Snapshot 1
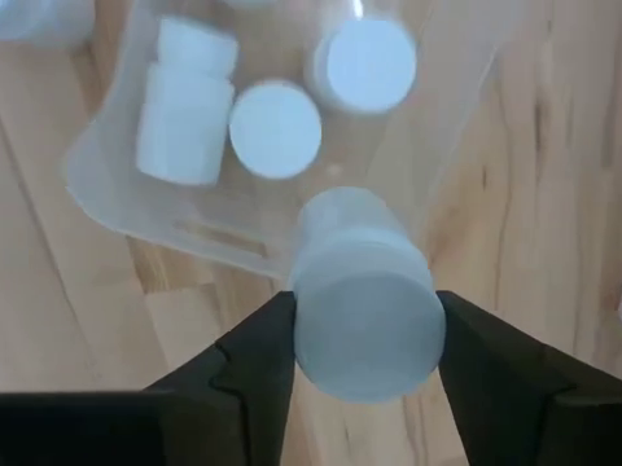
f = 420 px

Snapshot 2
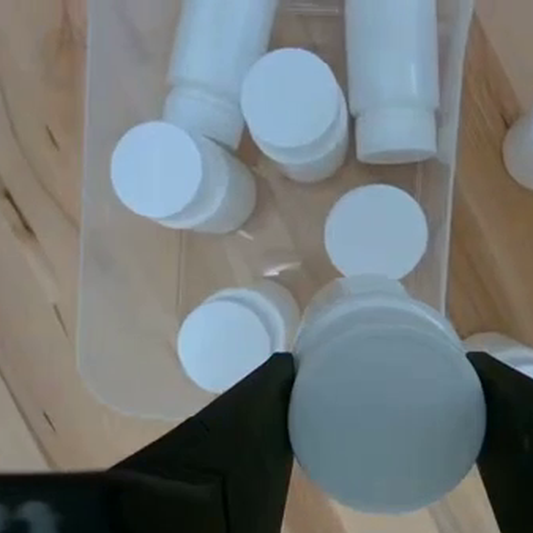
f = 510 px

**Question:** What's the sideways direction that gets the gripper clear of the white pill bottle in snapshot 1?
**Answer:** right

